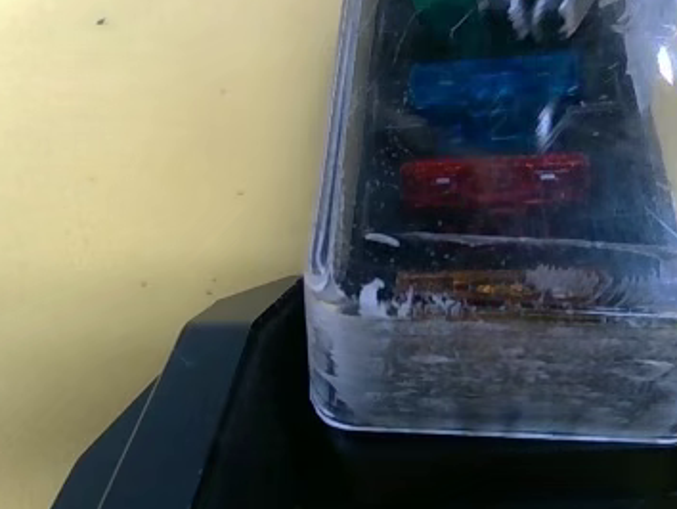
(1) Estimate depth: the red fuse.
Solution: 7.0 cm.
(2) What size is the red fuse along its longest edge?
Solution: 1.7 cm.
